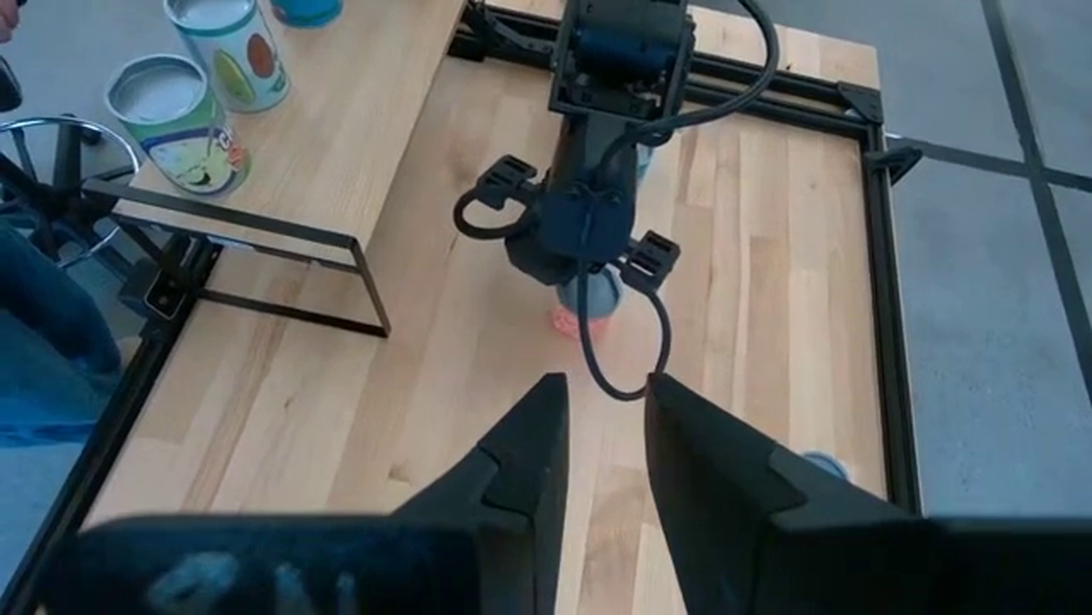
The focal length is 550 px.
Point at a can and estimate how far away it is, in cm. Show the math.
Location: (161, 99)
Endpoints: (146, 154), (214, 97)
Span in pixels = sqrt((214 - 146)^2 + (154 - 97)^2) = 89 px
True span: about 6.2 cm
Distance = focal length * true span / span in pixels = 550 * 6.2 / 89 = 38.3 cm
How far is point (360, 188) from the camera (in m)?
0.454
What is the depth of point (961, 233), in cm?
181.2
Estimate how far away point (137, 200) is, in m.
0.408
